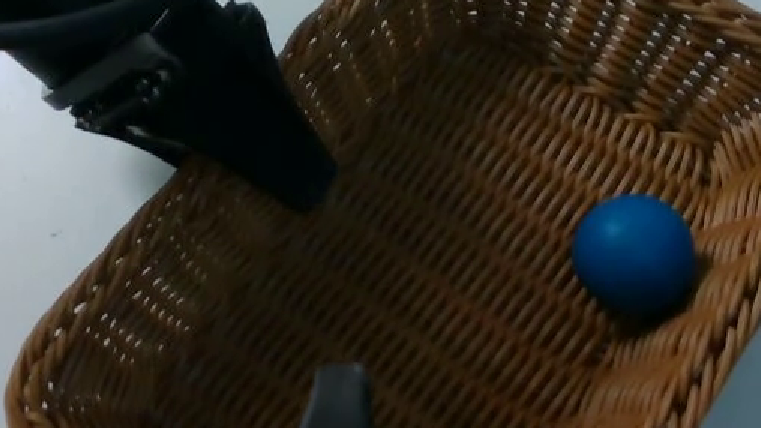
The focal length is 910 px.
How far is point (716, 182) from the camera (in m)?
0.39
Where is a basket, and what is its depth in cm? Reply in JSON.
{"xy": [509, 71], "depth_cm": 41.9}
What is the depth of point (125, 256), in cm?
34.2
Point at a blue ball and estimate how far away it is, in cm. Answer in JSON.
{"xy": [632, 254], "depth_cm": 33.9}
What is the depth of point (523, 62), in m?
0.42
